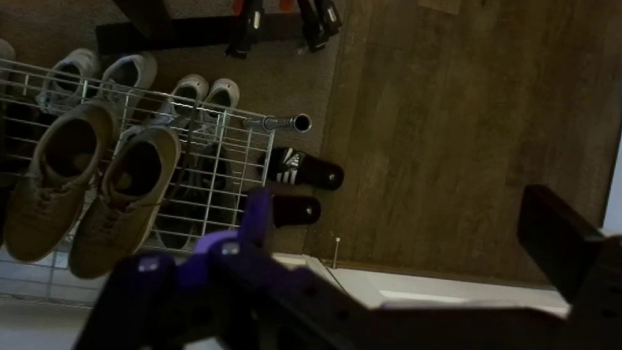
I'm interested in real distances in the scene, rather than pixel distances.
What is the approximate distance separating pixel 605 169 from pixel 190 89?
5.218 ft

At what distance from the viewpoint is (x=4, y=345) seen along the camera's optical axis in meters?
0.732

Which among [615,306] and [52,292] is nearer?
[615,306]

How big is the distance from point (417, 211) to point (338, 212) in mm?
294

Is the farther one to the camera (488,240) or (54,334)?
(488,240)

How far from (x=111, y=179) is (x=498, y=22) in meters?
1.448

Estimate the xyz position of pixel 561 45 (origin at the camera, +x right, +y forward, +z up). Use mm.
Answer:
(936, 1706, 485)

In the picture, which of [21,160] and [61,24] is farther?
[61,24]

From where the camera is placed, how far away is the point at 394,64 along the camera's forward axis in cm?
158.6

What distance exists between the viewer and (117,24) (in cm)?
132.4

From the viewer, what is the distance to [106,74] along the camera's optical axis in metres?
1.291

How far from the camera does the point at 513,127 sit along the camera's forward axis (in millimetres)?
1704

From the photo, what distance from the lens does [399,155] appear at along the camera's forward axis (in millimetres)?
1631

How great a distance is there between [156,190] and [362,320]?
0.765 m

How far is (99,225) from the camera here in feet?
2.616

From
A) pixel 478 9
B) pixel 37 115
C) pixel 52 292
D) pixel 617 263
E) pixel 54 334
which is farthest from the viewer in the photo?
pixel 478 9

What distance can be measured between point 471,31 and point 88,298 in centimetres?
145.3

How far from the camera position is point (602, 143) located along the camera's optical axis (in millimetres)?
1785

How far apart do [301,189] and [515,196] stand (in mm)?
814

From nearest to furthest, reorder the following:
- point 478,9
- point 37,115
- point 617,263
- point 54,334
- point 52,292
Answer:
point 617,263, point 54,334, point 52,292, point 37,115, point 478,9

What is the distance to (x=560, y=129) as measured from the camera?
5.715 ft

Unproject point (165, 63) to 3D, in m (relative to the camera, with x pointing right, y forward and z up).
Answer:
(-0.452, 1.421, 0.346)

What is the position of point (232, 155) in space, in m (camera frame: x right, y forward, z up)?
(-0.239, 1.409, 0.061)
